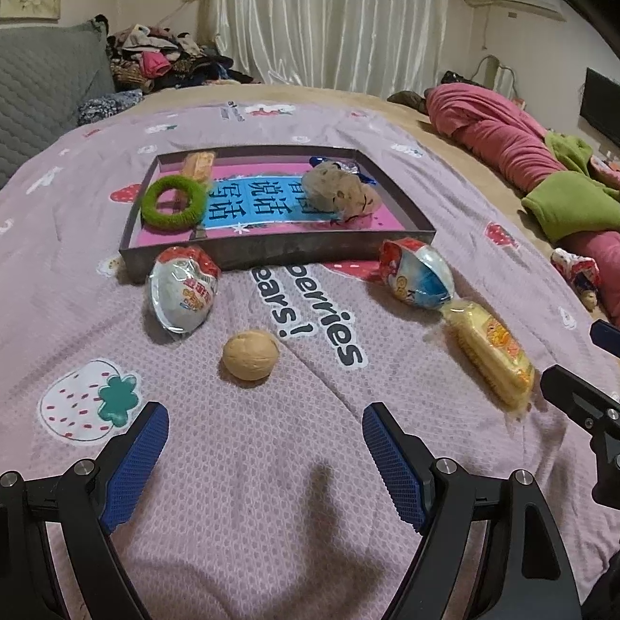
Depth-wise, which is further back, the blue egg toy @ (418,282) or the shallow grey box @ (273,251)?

The shallow grey box.

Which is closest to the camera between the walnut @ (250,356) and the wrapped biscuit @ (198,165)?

The walnut.

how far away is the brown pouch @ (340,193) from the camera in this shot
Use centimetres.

26.4 cm.

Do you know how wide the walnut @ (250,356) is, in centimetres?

3.4 cm.

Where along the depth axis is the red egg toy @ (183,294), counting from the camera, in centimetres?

18.5 cm.

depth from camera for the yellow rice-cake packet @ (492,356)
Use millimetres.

160 mm.

